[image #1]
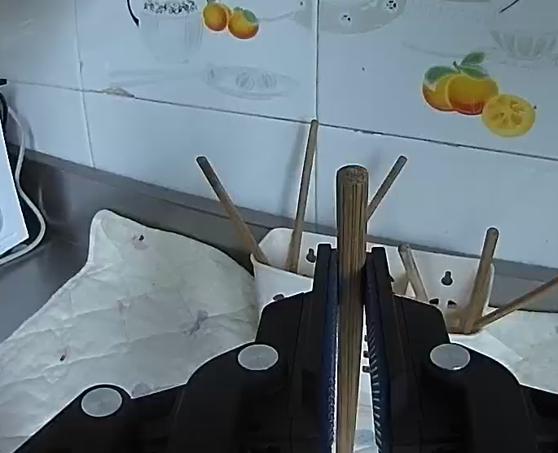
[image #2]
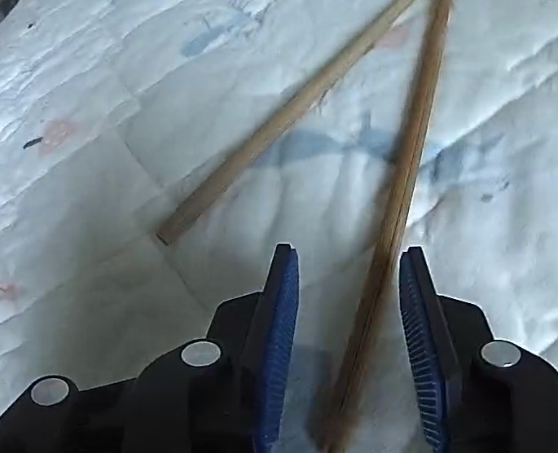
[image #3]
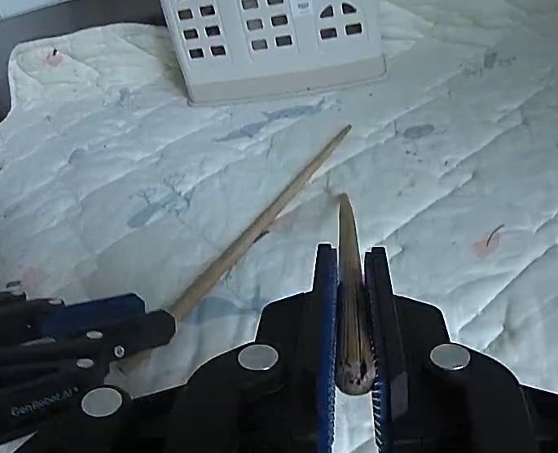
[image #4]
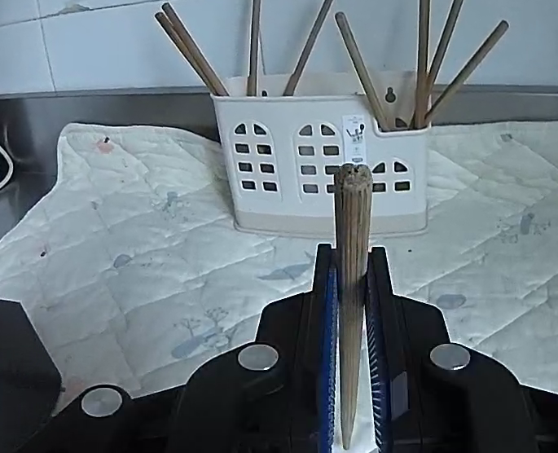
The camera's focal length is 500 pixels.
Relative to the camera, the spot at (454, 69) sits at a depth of 47.2 cm.
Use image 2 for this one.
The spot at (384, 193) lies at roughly 15.9 cm from the camera.
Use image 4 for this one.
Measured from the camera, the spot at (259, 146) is 44.9 cm away.
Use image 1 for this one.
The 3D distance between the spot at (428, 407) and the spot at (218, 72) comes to 45.9 cm.
